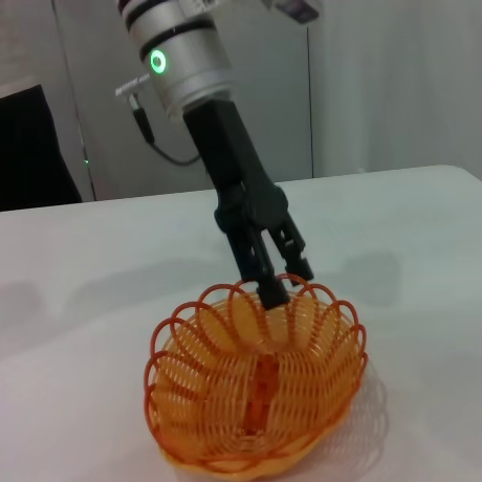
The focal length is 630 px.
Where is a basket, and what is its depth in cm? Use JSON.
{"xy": [249, 382], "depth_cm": 44.6}
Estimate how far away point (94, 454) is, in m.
0.407
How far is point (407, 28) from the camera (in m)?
1.420
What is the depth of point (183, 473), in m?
0.395
